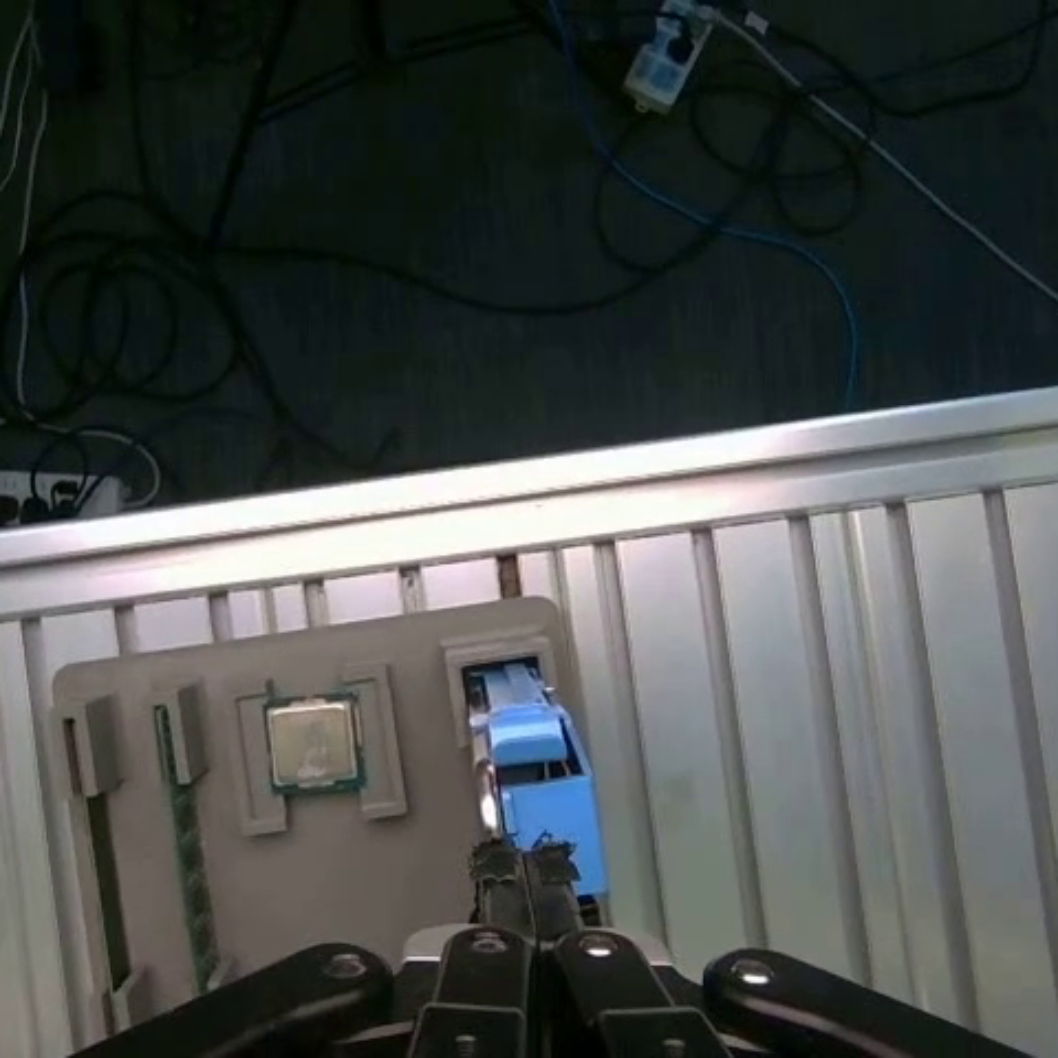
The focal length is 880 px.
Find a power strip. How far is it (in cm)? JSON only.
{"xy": [45, 488], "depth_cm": 117.8}
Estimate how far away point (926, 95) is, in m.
1.173
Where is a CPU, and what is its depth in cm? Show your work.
Location: (311, 743)
Edges: (309, 699), (315, 787)
Size in the image = sqrt((315 - 309)^2 + (787 - 699)^2) = 88 px
Physical size ≈ 3.4 cm
Depth = focal length * physical size / size in the image = 880 * 3.4 / 88 = 34.0 cm
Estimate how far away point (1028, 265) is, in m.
1.167
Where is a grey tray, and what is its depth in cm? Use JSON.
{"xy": [397, 640], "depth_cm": 34.6}
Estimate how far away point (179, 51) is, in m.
1.194
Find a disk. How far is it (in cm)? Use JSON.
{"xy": [532, 752], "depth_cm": 19.2}
